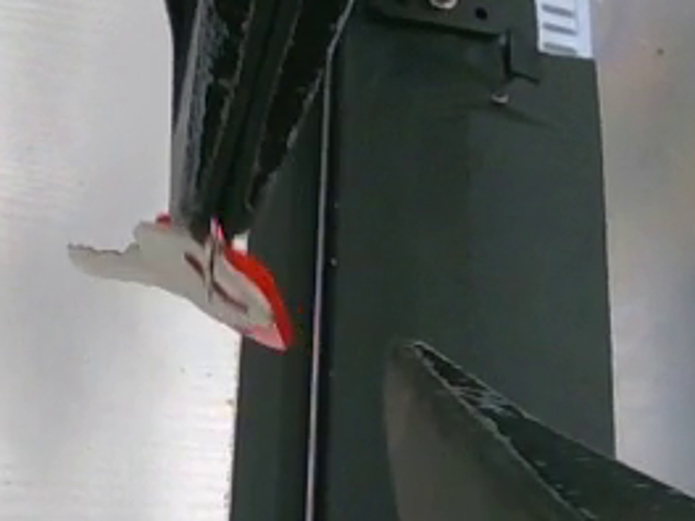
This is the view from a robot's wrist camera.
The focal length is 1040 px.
Of the spot at (306, 309) and the thin red-tagged key at (214, 280), the more remote from the camera is the spot at (306, 309).
The distance from the camera to the spot at (656, 414) is 0.476 m.
The camera sees the spot at (67, 280) at a depth of 0.402 m.
Along the camera's viewing axis, the spot at (530, 277) is 0.472 m out.
Comparing the spot at (335, 314) with the spot at (272, 38), the object at greater depth is the spot at (335, 314).
